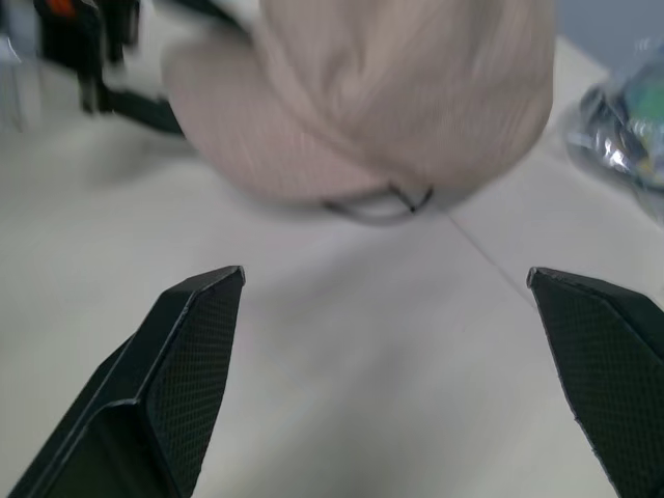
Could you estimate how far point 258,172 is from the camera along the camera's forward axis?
24.0 centimetres

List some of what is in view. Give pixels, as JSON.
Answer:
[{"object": "base ring", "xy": [380, 206]}]

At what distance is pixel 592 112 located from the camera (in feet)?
1.312

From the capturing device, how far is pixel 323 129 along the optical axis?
223mm

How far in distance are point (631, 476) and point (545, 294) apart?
4.0cm

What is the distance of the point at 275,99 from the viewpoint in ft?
0.775

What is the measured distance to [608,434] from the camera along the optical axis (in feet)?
0.238

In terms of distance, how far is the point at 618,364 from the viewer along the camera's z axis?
0.070 metres

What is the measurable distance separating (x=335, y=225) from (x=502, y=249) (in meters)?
0.135

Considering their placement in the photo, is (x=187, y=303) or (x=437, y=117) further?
(x=437, y=117)

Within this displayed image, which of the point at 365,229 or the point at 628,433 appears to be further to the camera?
the point at 365,229

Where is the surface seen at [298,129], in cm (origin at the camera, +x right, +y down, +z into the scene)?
(-1.6, -6.9, 23.5)

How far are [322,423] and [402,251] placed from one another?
0.461 feet

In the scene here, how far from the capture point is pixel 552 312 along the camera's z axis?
0.093m

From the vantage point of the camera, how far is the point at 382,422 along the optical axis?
230 millimetres

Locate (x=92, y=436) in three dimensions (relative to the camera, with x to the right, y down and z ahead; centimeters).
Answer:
(-3.1, 2.5, 5.4)

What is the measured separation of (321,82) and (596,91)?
0.343 metres

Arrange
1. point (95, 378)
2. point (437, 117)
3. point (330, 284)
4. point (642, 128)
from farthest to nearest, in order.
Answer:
point (642, 128) > point (330, 284) > point (437, 117) > point (95, 378)
